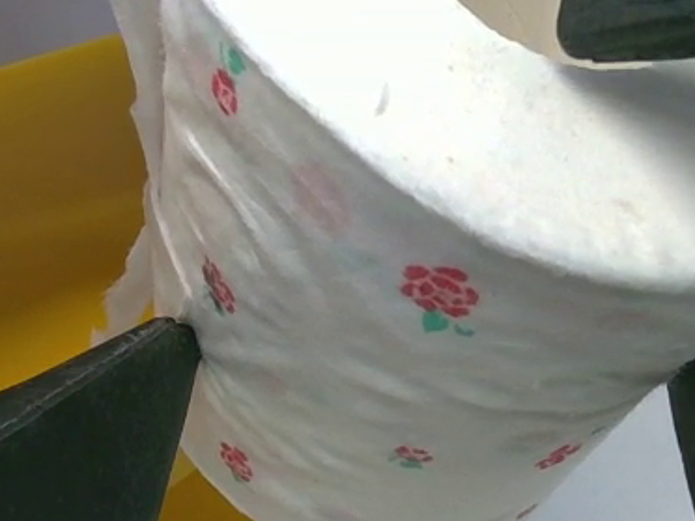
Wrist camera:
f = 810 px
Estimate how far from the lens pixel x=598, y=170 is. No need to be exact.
0.09 m from the camera.
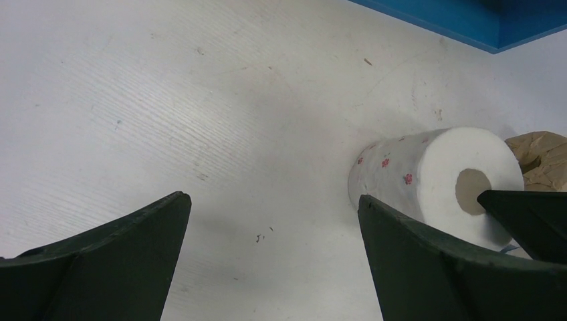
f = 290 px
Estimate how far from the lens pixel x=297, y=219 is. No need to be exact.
0.31 m from the camera.
